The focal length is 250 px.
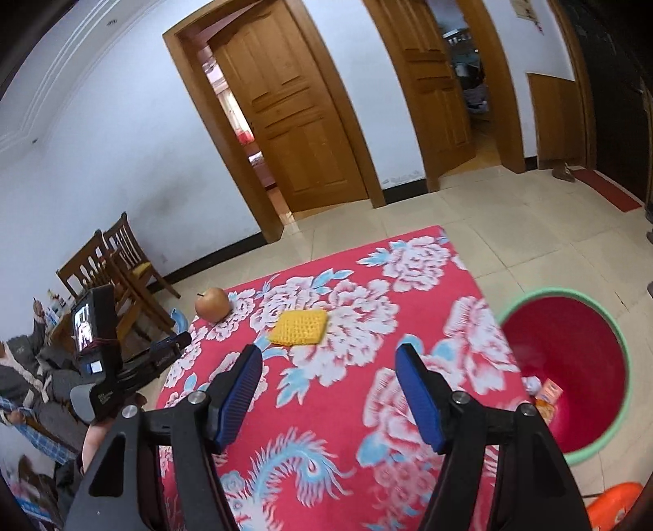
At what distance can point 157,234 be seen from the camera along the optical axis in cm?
189.3

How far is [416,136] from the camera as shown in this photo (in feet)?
4.735

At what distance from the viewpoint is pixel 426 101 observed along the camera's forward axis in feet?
4.890

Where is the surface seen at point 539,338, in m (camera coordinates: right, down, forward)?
(0.350, 0.090, 0.296)

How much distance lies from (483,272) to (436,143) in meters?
1.353

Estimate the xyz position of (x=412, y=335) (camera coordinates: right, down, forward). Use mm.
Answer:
(103, 63, 291)

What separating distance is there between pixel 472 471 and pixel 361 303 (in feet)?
1.045

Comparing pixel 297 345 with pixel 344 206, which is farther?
pixel 344 206

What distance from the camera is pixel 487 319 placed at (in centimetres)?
25.9

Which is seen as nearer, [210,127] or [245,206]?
[210,127]

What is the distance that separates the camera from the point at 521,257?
942 mm

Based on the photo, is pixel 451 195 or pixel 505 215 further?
pixel 451 195

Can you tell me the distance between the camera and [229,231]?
1929 millimetres

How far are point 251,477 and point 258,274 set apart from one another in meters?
1.575

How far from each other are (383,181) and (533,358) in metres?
1.612

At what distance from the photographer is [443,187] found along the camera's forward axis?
1701 millimetres

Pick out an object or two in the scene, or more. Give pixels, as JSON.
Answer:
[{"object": "orange stool", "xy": [612, 503]}, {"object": "foam net", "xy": [299, 327]}]

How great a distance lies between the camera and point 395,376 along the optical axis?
258 millimetres
